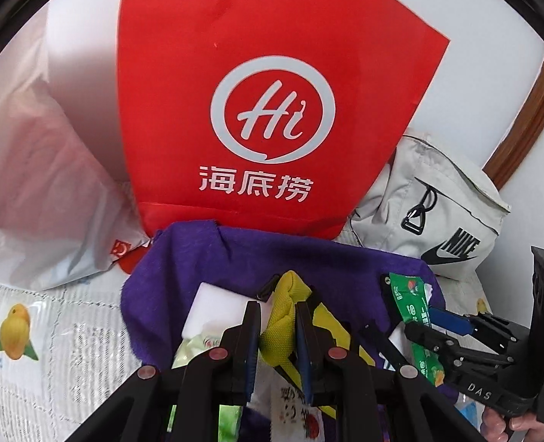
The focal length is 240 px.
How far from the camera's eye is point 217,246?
0.712ft

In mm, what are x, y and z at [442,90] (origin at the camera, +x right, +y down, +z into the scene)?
(271, -224, 263)

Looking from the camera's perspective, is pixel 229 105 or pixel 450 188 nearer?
pixel 229 105

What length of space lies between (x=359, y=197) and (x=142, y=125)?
202mm

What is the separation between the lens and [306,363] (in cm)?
7.4

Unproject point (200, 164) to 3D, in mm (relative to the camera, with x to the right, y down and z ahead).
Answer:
(-57, -46, 177)

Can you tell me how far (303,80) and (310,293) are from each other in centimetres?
14.0

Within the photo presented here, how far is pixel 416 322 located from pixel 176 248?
8.97 inches

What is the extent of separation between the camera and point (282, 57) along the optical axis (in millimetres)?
119

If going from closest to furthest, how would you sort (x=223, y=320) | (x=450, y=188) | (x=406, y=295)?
(x=223, y=320) → (x=406, y=295) → (x=450, y=188)

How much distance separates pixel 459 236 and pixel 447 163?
0.110 m

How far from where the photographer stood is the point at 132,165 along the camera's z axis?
0.170 m

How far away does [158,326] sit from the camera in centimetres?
15.2

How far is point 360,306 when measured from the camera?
0.245 meters

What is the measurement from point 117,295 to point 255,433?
17.9 centimetres

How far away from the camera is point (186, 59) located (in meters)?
0.113

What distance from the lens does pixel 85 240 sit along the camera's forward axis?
16.2cm

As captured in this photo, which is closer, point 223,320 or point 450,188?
point 223,320

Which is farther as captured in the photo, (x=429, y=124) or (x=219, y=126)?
(x=429, y=124)

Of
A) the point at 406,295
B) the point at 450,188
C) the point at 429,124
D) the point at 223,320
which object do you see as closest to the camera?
the point at 223,320

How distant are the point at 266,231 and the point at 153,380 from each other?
19.5 cm

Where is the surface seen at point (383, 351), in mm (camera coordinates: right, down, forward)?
(118, 134, 198)

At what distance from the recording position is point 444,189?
241 mm
